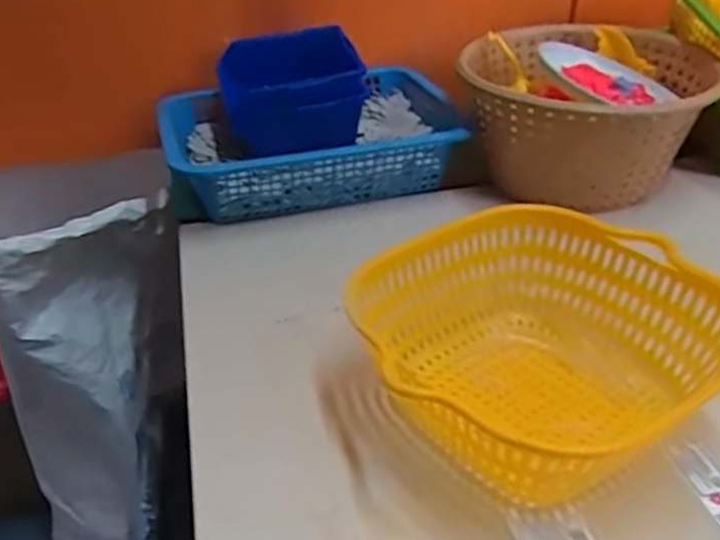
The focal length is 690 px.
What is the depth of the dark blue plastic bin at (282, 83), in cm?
68.5
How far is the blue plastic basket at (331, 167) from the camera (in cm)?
69.7
